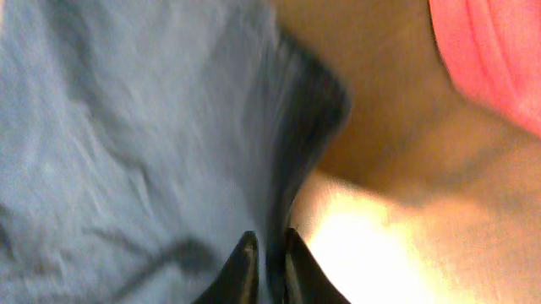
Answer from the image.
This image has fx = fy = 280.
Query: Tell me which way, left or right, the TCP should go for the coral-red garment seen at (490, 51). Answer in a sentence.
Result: Relative to the gripper, the coral-red garment seen at (490, 51) is on the right.
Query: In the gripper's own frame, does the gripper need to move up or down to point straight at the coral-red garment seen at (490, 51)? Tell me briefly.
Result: Go up.
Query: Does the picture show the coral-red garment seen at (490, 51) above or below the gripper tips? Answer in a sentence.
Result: The coral-red garment seen at (490, 51) appears above the gripper tips in the picture.
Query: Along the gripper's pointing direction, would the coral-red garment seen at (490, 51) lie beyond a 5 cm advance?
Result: No
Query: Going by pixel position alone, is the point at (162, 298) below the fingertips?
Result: Yes.
